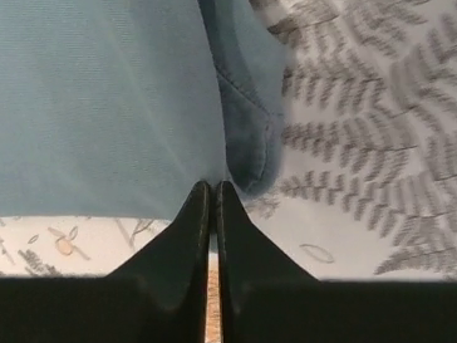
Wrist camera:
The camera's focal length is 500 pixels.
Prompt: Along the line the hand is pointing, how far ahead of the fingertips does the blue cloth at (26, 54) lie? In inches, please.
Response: Approximately 2.3 inches.

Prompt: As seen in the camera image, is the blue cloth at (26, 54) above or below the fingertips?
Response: Above.

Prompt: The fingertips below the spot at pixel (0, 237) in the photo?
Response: No.

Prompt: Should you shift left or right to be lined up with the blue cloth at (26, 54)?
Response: Left.

